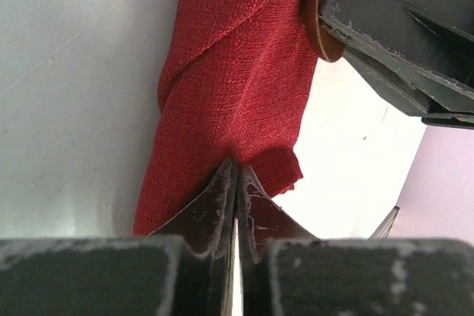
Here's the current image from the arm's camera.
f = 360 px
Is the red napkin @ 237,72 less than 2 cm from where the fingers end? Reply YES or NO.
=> NO
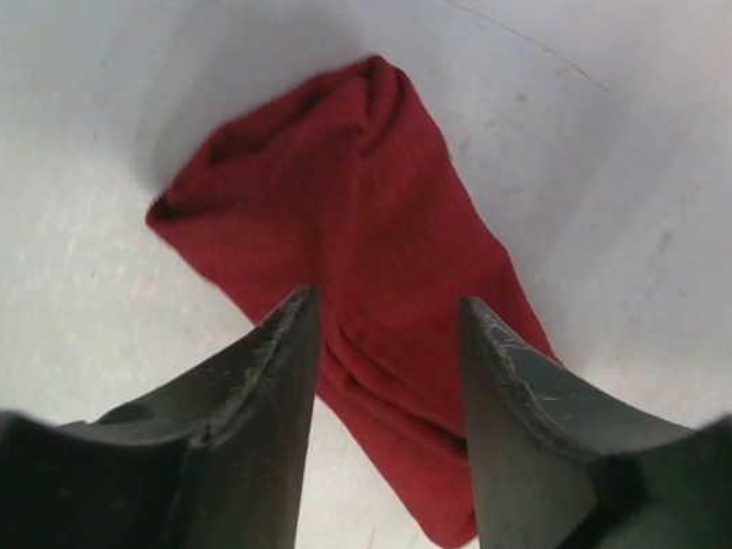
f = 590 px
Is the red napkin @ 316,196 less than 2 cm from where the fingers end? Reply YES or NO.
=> NO
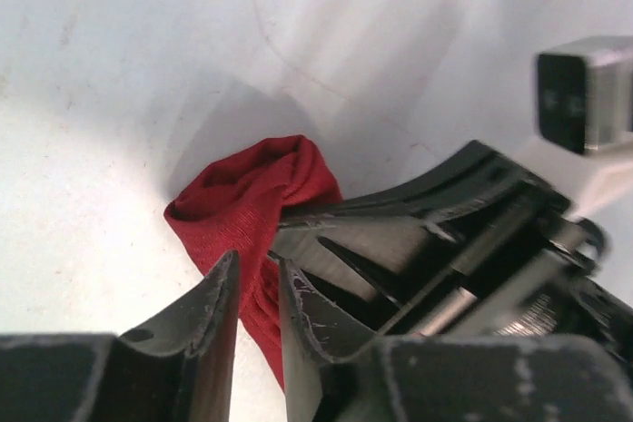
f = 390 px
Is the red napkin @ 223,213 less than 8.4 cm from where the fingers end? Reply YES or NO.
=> YES
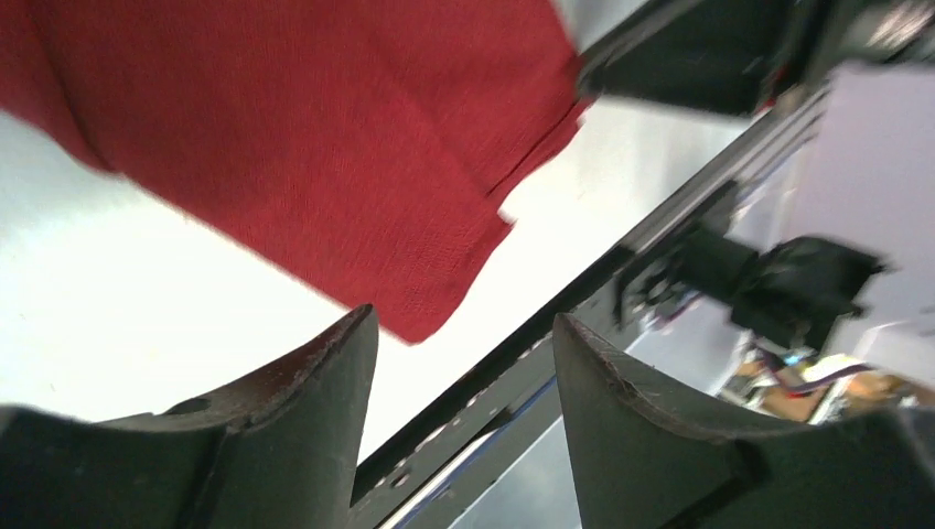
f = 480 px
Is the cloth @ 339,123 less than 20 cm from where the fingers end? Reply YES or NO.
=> YES
